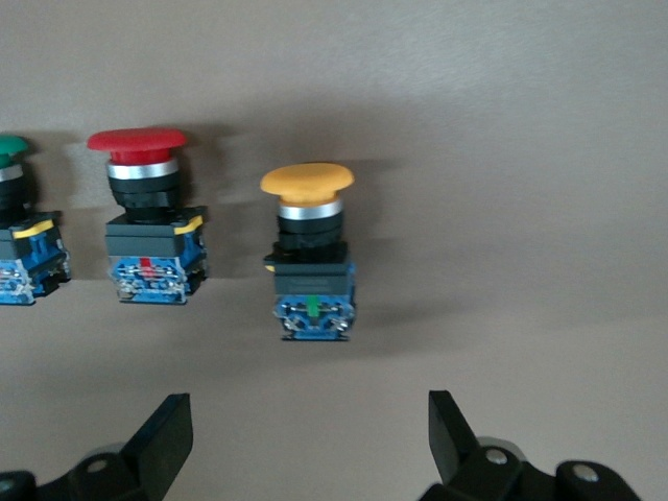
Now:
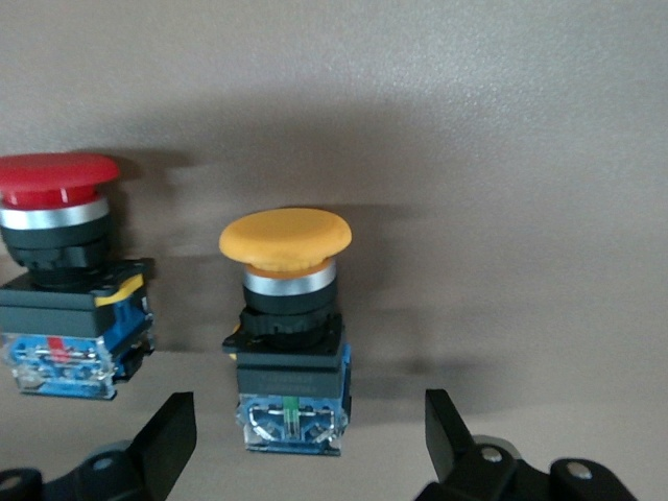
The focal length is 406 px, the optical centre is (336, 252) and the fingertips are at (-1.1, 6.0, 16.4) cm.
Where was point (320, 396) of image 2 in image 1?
[334, 294]
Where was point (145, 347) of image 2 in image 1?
[201, 274]
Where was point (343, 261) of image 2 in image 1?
[349, 200]
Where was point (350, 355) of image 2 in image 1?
[354, 269]
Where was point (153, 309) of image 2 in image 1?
[207, 245]
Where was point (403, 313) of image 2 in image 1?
[392, 242]
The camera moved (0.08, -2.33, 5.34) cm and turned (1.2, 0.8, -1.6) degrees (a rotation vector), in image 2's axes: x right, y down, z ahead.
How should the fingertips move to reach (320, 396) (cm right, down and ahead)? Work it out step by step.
Match in image 1: (334, 294)
Lens distortion: small
Corrected for the turn = (334, 294) rotated by (-1.2, -0.8, 1.6) degrees = (327, 302)
Shift in y = 302 - 396 = -94 px
Pixels from centre = 302 - 252 = 50 px
Depth = (focal length × move down - pixels from centre × move ahead) / shift = (406 × (-2.33) - 50 × 5.34) / (-94) = (-945.98 - 267) / (-94) = -1212.98 / (-94) = 12.9 cm
Right of the camera = (x - centre x) × depth / focal length = (320 - 336) × 12.9 / 406 = -0.5 cm
Down from the camera = (y - centre y) × depth / focal length = (396 - 252) × 12.9 / 406 = 4.6 cm
Offset = (right, down, depth) - fingertips = (-0.5, 4.6, 12.9) - (-1.1, 6.0, 16.4) = (0.6, -1.4, -3.5) cm
Is that point where the fingertips would close? maybe
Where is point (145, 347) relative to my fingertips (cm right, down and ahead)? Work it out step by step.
Match in image 1: (201, 274)
Lens distortion: small
Corrected for the turn = (201, 274) rotated by (-1.2, -0.8, 1.6) degrees = (194, 279)
Shift in y = 279 - 347 = -68 px
Pixels from centre = 279 - 252 = 27 px
Depth = (focal length × move down - pixels from centre × move ahead) / shift = (406 × (-2.33) - 27 × 5.34) / (-68) = (-945.98 - 144.18) / (-68) = -1090.16 / (-68) = 16.0 cm
Right of the camera = (x - centre x) × depth / focal length = (145 - 336) × 16.0 / 406 = -7.5 cm
Down from the camera = (y - centre y) × depth / focal length = (347 - 252) × 16.0 / 406 = 3.7 cm
Offset = (right, down, depth) - fingertips = (-7.5, 3.7, 16.0) - (-1.1, 6.0, 16.4) = (-6.4, -2.3, -0.4) cm
Is that point where the fingertips would close? no
